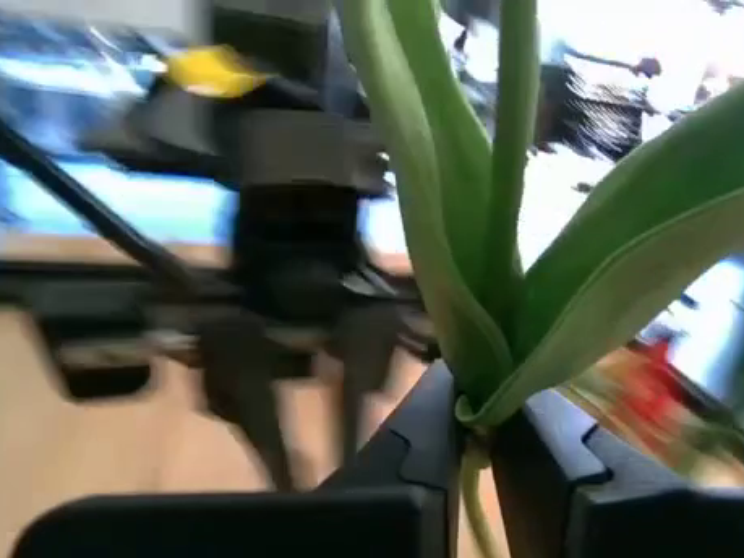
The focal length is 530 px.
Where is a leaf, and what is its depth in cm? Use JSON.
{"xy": [739, 169], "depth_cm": 7.7}
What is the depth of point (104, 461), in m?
0.367
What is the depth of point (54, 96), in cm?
238.8
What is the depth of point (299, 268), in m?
0.209
